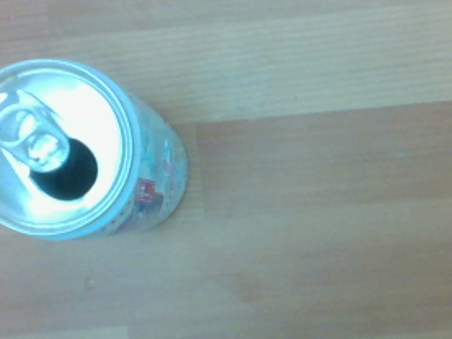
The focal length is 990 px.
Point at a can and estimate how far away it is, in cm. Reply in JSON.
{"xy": [66, 157], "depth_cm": 29.5}
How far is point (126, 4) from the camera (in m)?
0.442
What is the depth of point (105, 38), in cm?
44.2
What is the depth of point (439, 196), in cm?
43.7
